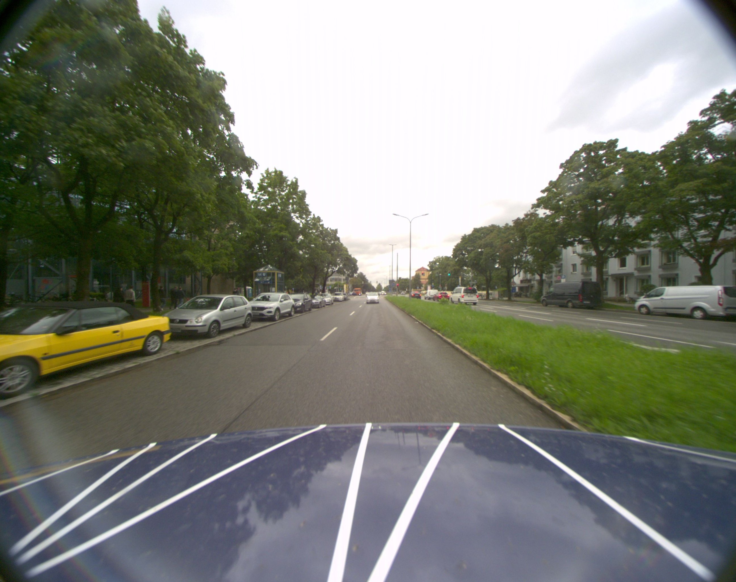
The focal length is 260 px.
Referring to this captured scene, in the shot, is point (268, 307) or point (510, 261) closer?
point (268, 307)

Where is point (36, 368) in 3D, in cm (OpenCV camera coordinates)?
(-537, 119, 417)

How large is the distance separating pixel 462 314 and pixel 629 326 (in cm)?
698

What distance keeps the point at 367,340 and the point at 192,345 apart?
222 inches

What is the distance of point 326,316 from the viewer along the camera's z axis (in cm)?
1728

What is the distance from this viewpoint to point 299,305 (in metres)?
18.7

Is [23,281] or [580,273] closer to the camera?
[23,281]

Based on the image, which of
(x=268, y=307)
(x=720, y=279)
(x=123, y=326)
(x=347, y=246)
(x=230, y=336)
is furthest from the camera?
(x=347, y=246)

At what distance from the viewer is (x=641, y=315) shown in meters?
17.4

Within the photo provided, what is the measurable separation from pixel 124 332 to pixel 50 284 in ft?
86.3

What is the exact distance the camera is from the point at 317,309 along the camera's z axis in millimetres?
24586

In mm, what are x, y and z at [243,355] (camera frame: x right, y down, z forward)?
(-3423, 1675, 7033)

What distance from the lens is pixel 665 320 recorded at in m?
14.5

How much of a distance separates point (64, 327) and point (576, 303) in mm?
31279

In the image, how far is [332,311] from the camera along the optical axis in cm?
2161

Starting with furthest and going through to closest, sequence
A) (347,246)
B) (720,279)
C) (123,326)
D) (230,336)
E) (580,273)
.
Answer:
(347,246)
(580,273)
(720,279)
(230,336)
(123,326)

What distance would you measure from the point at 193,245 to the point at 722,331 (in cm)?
3349

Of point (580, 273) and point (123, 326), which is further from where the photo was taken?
point (580, 273)

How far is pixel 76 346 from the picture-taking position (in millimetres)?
4778

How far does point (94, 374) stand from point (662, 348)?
543 inches

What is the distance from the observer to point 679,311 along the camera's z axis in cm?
1561

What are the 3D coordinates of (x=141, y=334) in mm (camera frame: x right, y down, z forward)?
(-5385, 951, 6101)

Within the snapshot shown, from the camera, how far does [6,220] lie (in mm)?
10476
